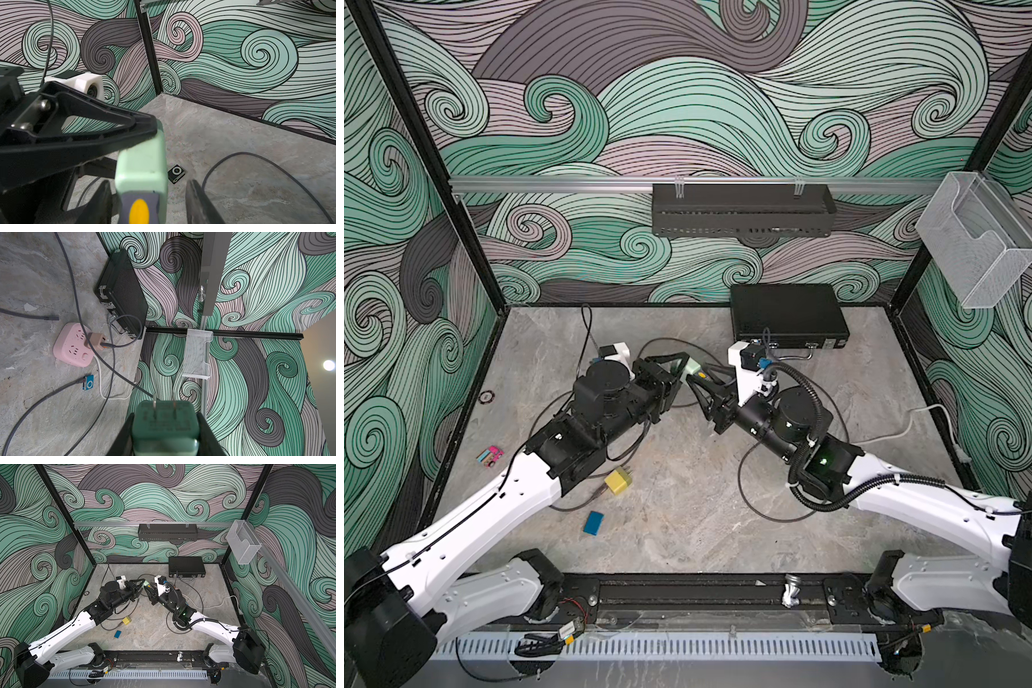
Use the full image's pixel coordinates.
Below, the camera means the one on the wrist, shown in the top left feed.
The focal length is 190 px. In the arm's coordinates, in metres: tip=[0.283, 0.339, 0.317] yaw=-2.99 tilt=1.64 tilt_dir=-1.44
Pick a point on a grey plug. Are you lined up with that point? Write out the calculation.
Grey plug: at (140, 219)
Going straight down, the gripper lands at: (145, 190)
Gap right in the image ≈ 0.000 m
Gap up in the image ≈ -0.020 m
Image right, in the arm's axes = (cos(yaw), sin(yaw)) = (cos(-2.99), sin(-2.99)) = (-0.989, -0.151)
Image up, in the arm's axes = (-sin(yaw), cos(yaw)) = (0.151, -0.989)
Move = gap right · image right + gap up · image up = 0.000 · (-0.989, -0.151) + (-0.020) · (0.151, -0.989) = (-0.003, 0.020) m
Goal = tip + move = (0.283, 0.339) + (-0.003, 0.020) = (0.280, 0.359) m
Length of the move = √((-0.003)² + 0.020²) = 0.02022 m
Lined up (within 0.02 m)? 0.02022 ≥ 0.02, so no
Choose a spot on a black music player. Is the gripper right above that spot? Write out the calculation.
Black music player: at (175, 173)
Going straight down, the gripper lands at: (145, 190)
Gap right in the image ≈ 0.012 m
Gap up in the image ≈ 0.285 m
Image right, in the arm's axes = (cos(yaw), sin(yaw)) = (cos(-2.99), sin(-2.99)) = (-0.989, -0.151)
Image up, in the arm's axes = (-sin(yaw), cos(yaw)) = (0.151, -0.989)
Move = gap right · image right + gap up · image up = 0.012 · (-0.989, -0.151) + 0.285 · (0.151, -0.989) = (0.031, -0.284) m
Goal = tip + move = (0.283, 0.339) + (0.031, -0.284) = (0.314, 0.055) m
Length of the move = √(0.031² + (-0.284)²) = 0.286 m
Lined up (within 0.02 m)? 0.286 ≥ 0.02, so no
